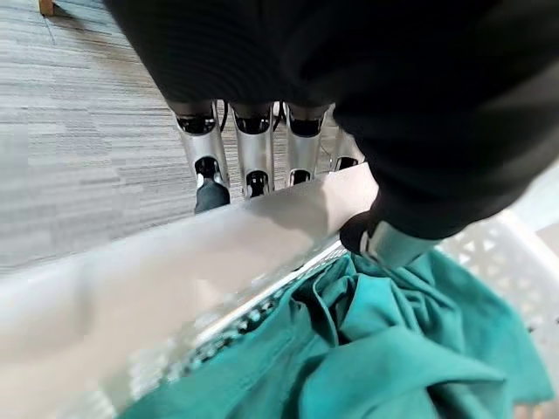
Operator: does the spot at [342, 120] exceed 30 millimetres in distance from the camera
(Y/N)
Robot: Y
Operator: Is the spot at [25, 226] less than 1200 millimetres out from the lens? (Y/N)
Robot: Y
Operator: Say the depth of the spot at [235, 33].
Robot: 59 millimetres
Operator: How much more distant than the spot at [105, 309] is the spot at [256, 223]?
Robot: 29 millimetres
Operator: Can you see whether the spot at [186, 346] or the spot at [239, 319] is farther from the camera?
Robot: The spot at [239, 319]
